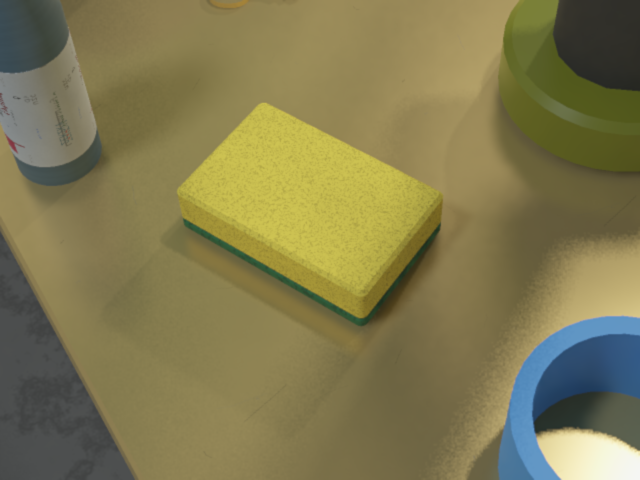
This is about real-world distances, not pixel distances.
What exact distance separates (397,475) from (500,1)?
0.29m

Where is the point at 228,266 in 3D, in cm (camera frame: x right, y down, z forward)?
(-4.3, 1.2, 54.3)

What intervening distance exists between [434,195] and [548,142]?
0.08 metres

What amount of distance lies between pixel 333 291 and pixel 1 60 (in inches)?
6.95

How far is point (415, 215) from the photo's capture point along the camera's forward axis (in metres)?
0.52

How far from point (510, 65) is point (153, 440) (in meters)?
0.25

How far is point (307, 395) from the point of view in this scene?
0.50 m

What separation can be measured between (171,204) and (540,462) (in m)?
0.23

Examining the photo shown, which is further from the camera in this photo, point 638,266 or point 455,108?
point 455,108

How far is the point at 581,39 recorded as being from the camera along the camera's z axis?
21.32 inches

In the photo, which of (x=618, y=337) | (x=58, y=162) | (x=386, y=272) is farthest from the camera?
(x=58, y=162)

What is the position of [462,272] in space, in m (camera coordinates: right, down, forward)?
(0.066, 0.015, 0.536)

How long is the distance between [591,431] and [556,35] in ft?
0.65

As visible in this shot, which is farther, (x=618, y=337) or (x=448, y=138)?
(x=448, y=138)

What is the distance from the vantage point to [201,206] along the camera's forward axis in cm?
53.1

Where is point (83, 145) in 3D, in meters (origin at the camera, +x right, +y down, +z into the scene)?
(-0.115, -0.046, 0.563)

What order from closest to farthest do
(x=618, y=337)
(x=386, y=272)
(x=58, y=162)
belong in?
(x=618, y=337)
(x=386, y=272)
(x=58, y=162)

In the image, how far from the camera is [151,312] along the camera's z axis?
52.9cm

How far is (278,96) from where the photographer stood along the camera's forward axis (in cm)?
60.4

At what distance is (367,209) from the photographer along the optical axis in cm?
52.5

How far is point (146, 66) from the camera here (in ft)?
2.04

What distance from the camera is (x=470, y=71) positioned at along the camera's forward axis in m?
0.61

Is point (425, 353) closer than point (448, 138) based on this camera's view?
Yes
